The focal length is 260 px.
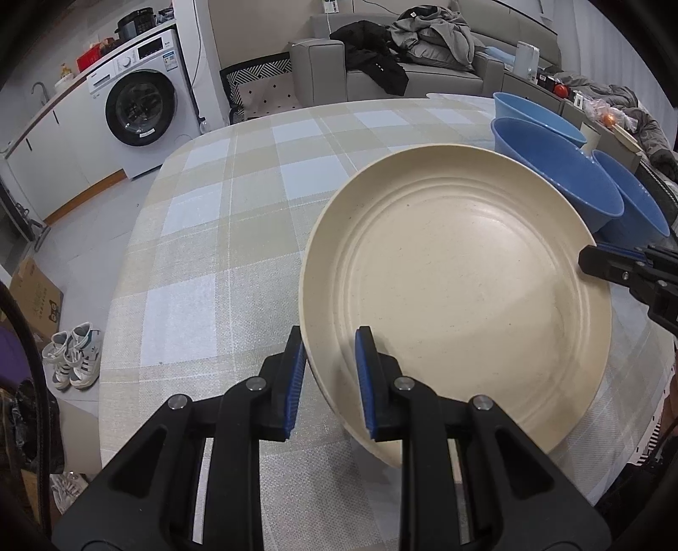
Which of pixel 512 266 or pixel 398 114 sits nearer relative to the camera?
pixel 512 266

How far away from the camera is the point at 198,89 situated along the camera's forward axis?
140.4 centimetres

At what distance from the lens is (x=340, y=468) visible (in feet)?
0.467

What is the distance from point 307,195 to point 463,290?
0.744ft

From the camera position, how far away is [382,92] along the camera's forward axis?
4.925 feet

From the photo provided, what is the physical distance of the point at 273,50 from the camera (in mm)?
1783

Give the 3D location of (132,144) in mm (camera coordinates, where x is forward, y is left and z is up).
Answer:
(1434, 1592, 1006)

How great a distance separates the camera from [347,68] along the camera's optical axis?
4.489 ft

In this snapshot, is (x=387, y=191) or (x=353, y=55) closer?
(x=387, y=191)

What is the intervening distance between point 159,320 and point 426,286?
254 mm

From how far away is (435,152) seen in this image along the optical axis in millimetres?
174

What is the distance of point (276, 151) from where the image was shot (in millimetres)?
408

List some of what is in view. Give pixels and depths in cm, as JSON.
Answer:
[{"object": "checked tablecloth", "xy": [211, 255], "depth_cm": 27.2}, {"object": "washing machine", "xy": [139, 107], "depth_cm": 131.1}, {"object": "cream plate", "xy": [458, 288], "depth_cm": 16.8}]

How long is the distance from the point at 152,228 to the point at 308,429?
342 millimetres

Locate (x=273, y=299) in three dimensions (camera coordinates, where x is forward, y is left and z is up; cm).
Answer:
(23.3, 5.2, -2.7)

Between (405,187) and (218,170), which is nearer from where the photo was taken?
(405,187)

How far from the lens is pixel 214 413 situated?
0.067 meters

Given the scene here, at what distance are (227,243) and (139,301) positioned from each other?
0.131 m
